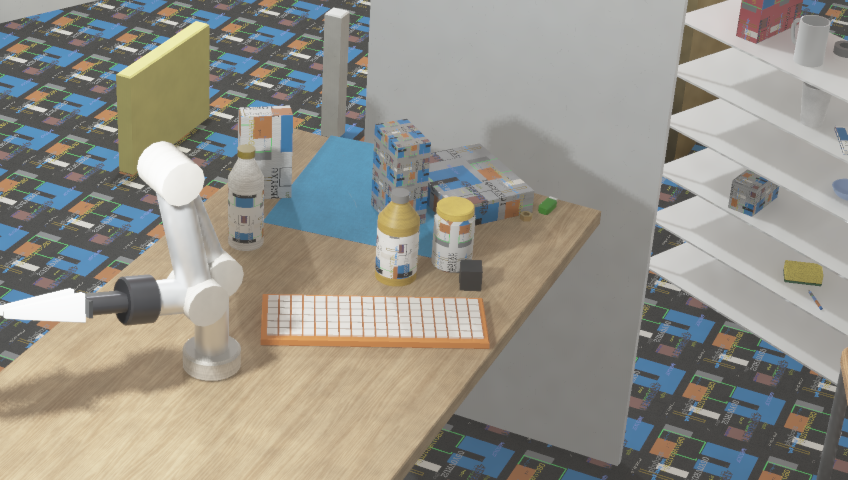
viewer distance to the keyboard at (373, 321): 9.2 ft
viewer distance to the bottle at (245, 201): 9.6 ft
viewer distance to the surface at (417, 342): 9.0 ft
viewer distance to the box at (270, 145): 10.1 ft
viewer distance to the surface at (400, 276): 9.5 ft
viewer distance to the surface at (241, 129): 10.0 ft
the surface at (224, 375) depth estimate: 8.7 ft
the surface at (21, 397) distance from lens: 8.5 ft
